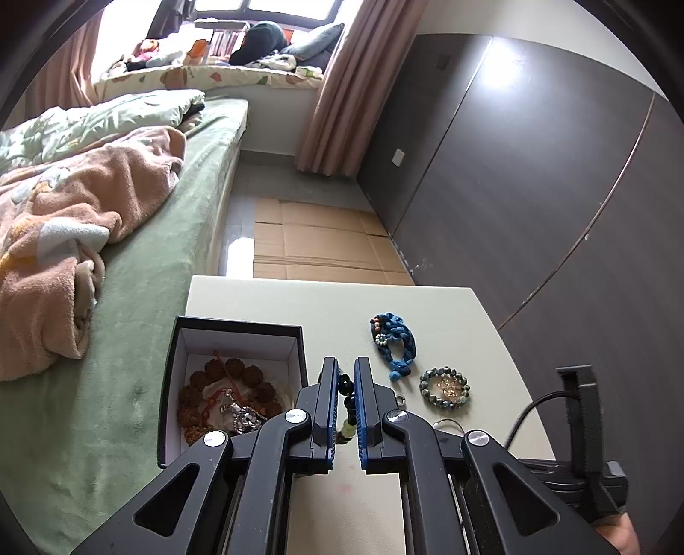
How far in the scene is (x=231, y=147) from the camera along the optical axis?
0.70 metres

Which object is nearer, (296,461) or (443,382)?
(296,461)

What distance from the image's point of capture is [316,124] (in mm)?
1258

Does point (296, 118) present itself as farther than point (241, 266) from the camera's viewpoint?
Yes

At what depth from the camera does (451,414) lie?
0.858ft

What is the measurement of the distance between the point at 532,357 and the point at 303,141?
155.4cm

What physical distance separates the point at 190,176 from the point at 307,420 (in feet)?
1.73

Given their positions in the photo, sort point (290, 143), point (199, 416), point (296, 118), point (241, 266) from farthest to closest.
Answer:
point (290, 143), point (296, 118), point (241, 266), point (199, 416)

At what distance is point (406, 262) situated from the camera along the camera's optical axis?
1206 millimetres

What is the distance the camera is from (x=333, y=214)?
1346mm

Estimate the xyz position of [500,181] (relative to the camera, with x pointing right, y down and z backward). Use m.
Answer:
(0.518, -0.384, -0.700)

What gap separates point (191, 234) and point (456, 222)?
88.7 centimetres

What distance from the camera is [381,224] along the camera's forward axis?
4.664 feet

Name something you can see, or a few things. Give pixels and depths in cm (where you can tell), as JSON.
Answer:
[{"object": "green bed", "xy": [141, 299], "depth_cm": 22.8}, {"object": "brown seed bracelet", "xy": [222, 384]}, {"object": "open black jewelry box", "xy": [239, 333], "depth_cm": 19.6}]

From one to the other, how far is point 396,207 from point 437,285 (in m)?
0.51

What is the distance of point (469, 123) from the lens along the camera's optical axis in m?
0.78

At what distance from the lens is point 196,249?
0.33m

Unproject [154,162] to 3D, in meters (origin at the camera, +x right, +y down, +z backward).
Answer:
(-0.319, -0.226, -0.314)
